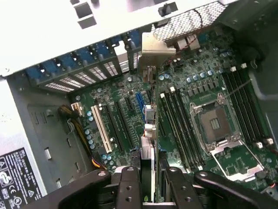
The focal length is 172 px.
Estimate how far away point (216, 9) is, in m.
0.225
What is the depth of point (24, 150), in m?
0.167
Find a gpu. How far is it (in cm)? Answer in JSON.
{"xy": [148, 143], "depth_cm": 14.7}
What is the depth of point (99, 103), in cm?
31.1
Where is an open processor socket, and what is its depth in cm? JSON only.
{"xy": [216, 126], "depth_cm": 31.4}
